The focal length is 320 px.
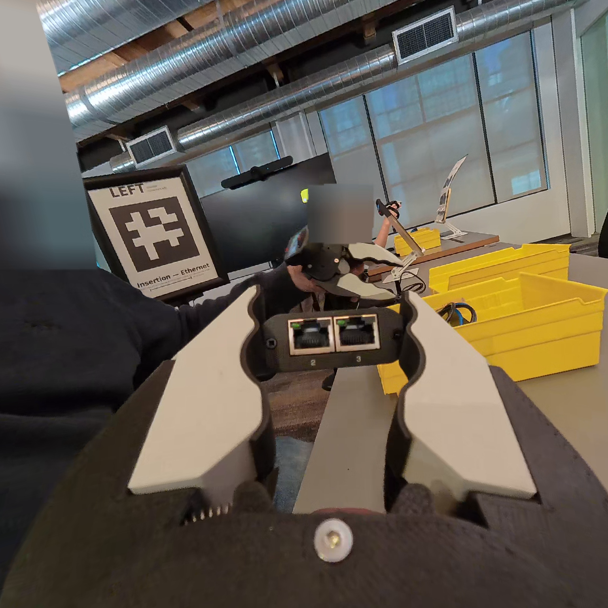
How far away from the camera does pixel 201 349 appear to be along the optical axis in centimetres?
9.8

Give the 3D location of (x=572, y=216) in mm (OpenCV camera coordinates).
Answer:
(3868, -1237, 4306)

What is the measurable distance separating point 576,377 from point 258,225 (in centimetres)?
387.4

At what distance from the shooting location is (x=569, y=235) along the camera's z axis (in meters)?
4.466

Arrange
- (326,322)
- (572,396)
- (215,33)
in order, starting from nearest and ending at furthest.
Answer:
1. (326,322)
2. (572,396)
3. (215,33)

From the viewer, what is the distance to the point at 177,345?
1.754 feet

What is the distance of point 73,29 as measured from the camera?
100.35 inches

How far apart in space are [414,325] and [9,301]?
1.225 feet

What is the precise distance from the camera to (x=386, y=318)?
0.122 meters

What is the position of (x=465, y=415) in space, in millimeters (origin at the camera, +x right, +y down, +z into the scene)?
(39, 27, 71)

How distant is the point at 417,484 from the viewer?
0.186 feet

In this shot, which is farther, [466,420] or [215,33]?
[215,33]

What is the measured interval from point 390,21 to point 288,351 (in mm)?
5314

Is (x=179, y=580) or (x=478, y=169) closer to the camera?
(x=179, y=580)

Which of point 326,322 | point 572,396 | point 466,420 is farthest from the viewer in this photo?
point 572,396

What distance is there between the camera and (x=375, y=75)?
4067 mm

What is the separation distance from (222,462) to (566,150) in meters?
5.881

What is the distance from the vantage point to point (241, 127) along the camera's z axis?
4.534m

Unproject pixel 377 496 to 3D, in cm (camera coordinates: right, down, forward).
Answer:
(7.6, 19.5, 30.2)

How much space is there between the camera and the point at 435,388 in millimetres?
79

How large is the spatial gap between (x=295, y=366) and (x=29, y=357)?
305 millimetres

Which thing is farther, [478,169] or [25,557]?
[478,169]

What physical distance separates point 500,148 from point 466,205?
2.836 feet
